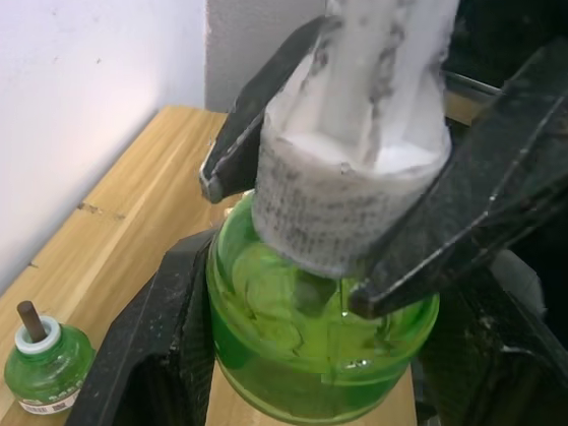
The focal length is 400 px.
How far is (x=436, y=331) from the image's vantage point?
0.242 feet

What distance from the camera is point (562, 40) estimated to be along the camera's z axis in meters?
0.07

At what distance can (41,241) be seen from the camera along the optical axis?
32.5 centimetres

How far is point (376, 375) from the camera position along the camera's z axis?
0.07 metres

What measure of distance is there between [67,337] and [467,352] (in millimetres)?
214

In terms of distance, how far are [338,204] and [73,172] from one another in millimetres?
366

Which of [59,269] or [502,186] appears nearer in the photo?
[502,186]

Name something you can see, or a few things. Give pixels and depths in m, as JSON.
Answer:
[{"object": "new green liquid bottle", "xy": [317, 344], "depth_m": 0.064}]

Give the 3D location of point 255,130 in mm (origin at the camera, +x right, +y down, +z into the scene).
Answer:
(-5, -14, 65)

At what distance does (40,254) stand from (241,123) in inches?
11.61

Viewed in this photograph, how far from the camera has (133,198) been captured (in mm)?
361

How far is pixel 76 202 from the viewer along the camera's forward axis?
1.200 feet

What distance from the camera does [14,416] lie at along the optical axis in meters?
0.21

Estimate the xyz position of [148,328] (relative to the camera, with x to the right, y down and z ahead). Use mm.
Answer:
(-21, 18, 61)

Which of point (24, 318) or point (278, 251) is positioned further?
point (24, 318)

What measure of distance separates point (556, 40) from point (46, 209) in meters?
0.36

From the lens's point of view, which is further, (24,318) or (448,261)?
(24,318)

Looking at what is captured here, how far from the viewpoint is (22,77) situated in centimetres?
28.5
